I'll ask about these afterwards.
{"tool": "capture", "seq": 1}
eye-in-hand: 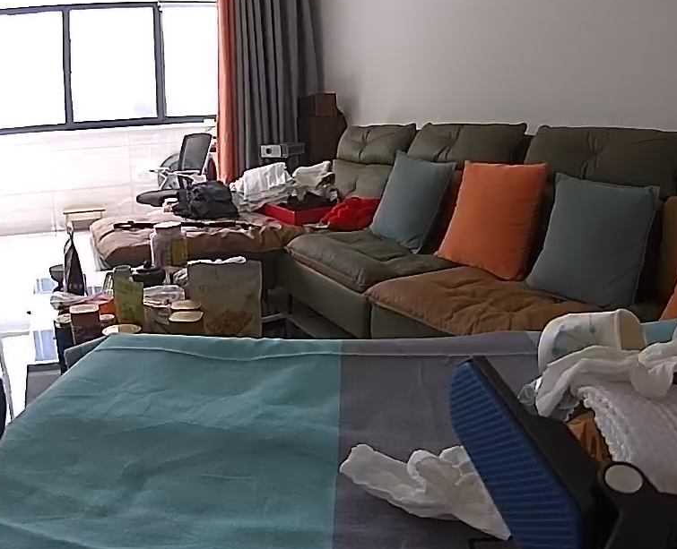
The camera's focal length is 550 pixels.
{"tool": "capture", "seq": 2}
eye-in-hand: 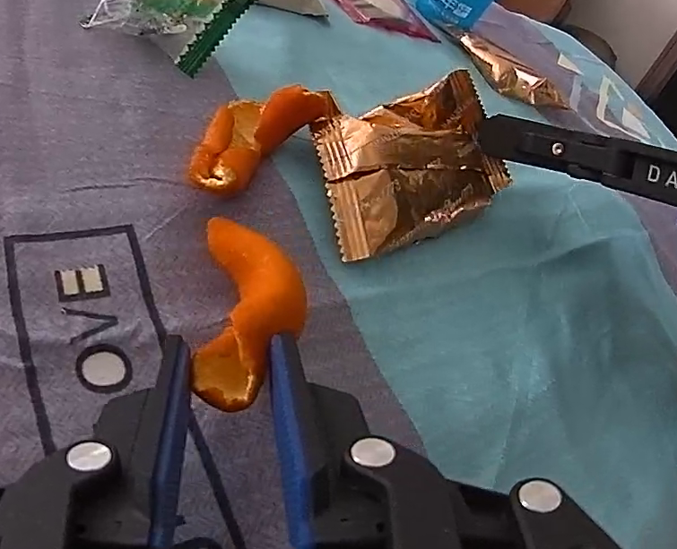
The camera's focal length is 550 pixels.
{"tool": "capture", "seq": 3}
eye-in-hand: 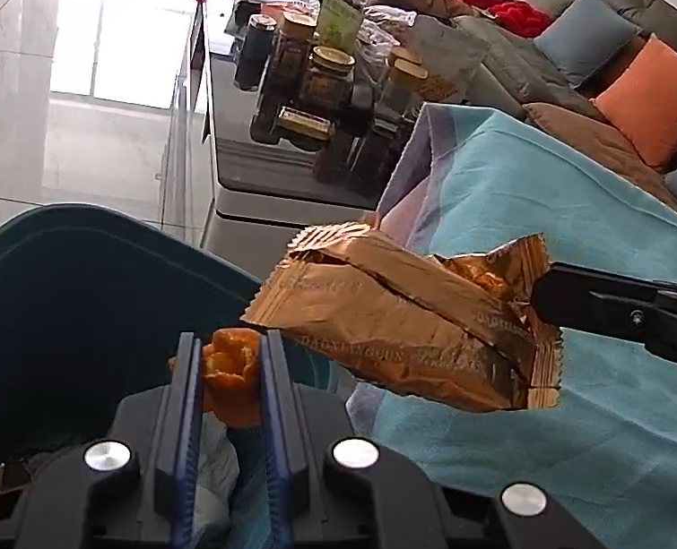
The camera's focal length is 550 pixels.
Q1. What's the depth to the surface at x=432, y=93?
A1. About 3.6ft.

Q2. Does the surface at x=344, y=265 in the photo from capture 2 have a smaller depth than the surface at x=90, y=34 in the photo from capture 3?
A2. Yes.

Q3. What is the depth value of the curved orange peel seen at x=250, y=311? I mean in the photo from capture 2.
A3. About 0.4ft.

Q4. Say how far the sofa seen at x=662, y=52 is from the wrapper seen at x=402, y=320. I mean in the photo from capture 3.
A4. About 6.8ft.

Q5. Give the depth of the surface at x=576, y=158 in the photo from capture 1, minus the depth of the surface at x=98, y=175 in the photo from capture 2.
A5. 5.4ft.

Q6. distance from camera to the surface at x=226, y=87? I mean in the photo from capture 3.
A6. About 3.3ft.

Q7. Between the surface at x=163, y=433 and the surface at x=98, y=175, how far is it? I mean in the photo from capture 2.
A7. About 0.3ft.

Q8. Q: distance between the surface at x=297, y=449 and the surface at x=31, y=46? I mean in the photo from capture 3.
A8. About 6.7ft.

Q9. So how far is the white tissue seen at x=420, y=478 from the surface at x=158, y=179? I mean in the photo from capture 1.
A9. About 14.6ft.

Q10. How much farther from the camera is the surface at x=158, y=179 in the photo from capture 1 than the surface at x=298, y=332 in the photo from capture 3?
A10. 13.7ft.

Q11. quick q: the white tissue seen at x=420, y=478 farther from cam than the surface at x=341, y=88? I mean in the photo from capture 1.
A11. No.

